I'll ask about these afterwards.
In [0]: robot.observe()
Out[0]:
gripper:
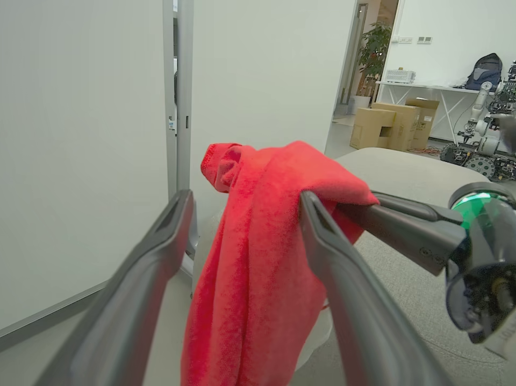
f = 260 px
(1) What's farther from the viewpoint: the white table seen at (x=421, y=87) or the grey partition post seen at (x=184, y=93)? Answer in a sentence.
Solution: It would be the white table.
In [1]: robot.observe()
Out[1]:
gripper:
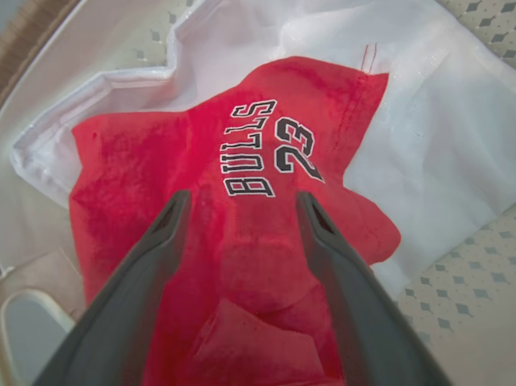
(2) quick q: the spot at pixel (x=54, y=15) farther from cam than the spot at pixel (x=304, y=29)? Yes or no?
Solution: no
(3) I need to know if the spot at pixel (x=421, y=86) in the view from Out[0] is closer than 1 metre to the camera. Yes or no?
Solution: no
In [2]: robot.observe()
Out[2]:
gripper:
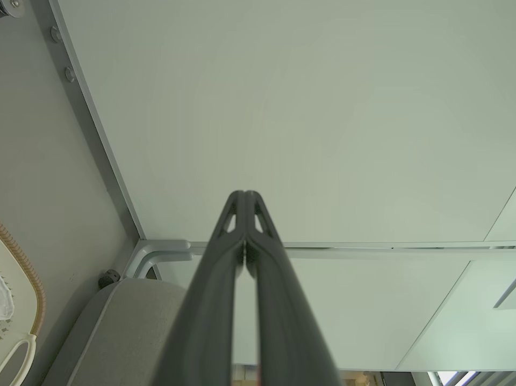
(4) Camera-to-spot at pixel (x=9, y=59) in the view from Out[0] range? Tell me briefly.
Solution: 0.383 metres, roughly.
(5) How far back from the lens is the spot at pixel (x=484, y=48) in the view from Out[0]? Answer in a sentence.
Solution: Its depth is about 2.745 metres.
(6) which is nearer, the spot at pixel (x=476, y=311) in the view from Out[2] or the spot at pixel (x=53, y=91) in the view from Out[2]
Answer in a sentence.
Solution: It looks like the spot at pixel (x=53, y=91) in the view from Out[2] is nearer.
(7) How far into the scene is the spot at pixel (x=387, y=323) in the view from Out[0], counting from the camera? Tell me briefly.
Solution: 0.061 metres or so.
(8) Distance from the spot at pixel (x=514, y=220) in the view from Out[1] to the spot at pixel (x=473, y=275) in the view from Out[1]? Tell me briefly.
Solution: 0.043 metres
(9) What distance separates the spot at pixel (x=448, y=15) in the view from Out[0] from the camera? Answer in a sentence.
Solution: It's 2.842 metres away.
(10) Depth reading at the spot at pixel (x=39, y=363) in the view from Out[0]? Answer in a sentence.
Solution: Its depth is about 0.530 metres.
